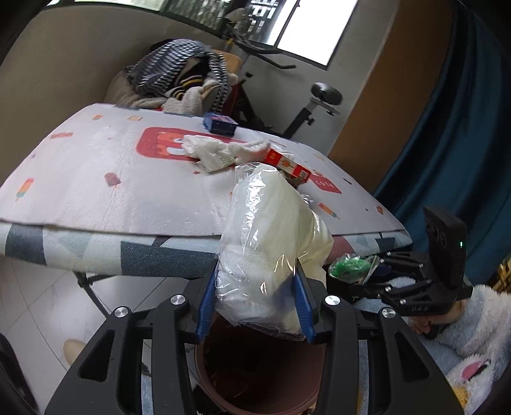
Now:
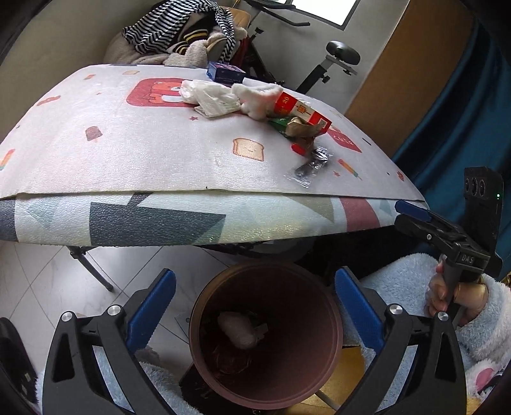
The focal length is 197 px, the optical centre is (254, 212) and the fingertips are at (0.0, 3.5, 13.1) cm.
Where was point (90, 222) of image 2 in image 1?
[121, 256]
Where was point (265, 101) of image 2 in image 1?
[255, 156]
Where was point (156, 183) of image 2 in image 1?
[173, 229]
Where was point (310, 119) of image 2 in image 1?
[293, 172]
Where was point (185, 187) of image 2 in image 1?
[196, 233]
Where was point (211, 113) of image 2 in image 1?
[211, 169]
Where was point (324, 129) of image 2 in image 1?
[305, 179]
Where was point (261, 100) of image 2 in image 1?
[252, 155]
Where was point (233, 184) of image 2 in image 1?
[233, 231]
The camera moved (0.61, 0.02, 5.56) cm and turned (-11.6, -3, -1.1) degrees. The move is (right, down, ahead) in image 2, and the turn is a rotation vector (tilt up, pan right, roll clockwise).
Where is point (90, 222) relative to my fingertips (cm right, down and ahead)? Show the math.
In image 1: (121, 256)
Lens distortion: too large to triangulate
Depth by eye ≈ 11.5 cm
Right of the camera ≈ -12.9 cm
Down from the camera ≈ 0.8 cm
Offset = (right, down, depth) − fingertips = (-12.9, 0.8, 11.5) − (0.0, 3.5, 13.1) = (-12.9, -2.7, -1.6) cm
Would the fingertips close on that exact spot? no
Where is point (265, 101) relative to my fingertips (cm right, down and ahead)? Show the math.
In image 1: (255, 156)
Lens distortion: too large to triangulate
Depth by eye ≈ 27.5 cm
Right of the camera ≈ 1.8 cm
Down from the camera ≈ -17.5 cm
Offset = (right, down, depth) − fingertips = (1.8, -17.5, 27.5) − (0.0, 3.5, 13.1) = (1.8, -21.0, 14.4) cm
Would the fingertips close on that exact spot? no
